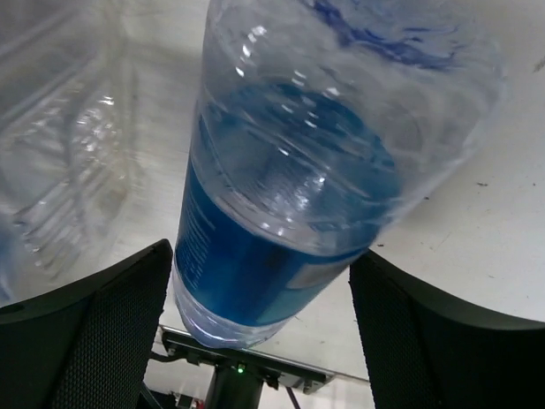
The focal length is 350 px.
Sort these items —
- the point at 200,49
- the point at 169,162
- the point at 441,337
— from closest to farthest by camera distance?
the point at 441,337 → the point at 200,49 → the point at 169,162

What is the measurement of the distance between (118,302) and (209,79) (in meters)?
0.079

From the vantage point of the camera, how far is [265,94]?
0.107 metres

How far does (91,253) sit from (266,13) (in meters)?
0.248

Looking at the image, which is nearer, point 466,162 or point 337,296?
point 466,162

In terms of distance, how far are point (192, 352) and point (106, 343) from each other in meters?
0.391

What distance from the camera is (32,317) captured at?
0.067m

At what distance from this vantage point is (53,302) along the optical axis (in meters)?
0.081

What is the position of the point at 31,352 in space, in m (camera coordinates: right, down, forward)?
(-0.044, 0.027, 0.063)

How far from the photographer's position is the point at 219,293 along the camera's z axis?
0.122 metres

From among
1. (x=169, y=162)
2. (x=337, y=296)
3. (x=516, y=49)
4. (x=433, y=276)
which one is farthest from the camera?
(x=337, y=296)

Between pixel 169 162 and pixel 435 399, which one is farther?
pixel 169 162

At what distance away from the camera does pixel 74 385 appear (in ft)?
0.251

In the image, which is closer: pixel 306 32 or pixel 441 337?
pixel 441 337

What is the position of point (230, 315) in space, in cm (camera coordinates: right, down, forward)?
(-1.6, 4.2, 13.0)

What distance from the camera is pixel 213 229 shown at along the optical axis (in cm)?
10.5

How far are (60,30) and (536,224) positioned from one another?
205 millimetres

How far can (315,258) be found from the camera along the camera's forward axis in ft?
0.346

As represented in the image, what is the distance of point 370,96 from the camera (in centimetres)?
10.9

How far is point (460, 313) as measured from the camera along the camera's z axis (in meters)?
0.073

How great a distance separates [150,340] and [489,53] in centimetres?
14.3

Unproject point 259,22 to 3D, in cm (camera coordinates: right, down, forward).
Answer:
(-0.4, -5.3, 10.1)

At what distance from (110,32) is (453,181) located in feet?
0.462
